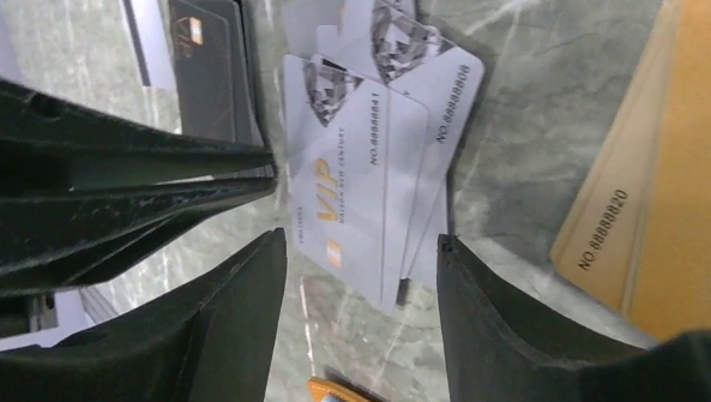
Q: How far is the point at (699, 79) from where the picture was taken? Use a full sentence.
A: From where the picture was taken, the point at (699, 79) is about 9.7 cm away.
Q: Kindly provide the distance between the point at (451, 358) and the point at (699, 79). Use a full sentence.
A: As the crow flies, the point at (451, 358) to the point at (699, 79) is 7.7 cm.
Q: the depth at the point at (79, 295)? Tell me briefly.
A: The depth of the point at (79, 295) is 74.5 cm.
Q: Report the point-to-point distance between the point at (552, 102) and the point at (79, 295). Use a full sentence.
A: Between the point at (552, 102) and the point at (79, 295), the distance is 77.3 cm.
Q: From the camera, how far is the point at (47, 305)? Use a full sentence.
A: From the viewpoint of this photo, the point at (47, 305) is 19.1 cm away.
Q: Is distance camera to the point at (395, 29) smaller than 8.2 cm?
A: No.
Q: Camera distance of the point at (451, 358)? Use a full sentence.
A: The camera is separated from the point at (451, 358) by 11.6 cm.
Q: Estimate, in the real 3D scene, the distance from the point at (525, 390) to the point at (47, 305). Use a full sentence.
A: The actual distance between the point at (525, 390) and the point at (47, 305) is close to 18.7 cm.
